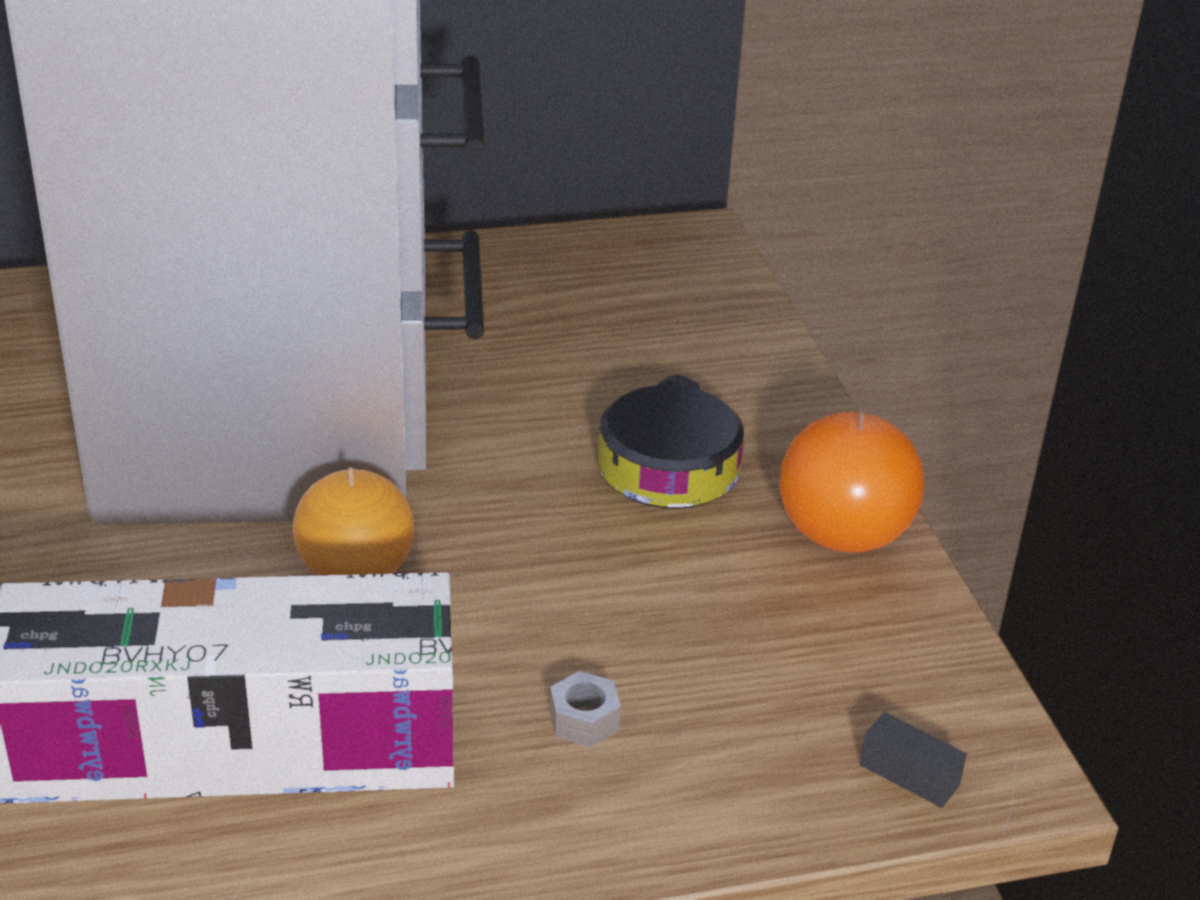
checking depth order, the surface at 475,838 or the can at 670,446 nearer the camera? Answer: The surface at 475,838.
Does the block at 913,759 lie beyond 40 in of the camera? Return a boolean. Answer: False
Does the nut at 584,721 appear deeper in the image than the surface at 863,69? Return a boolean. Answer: False
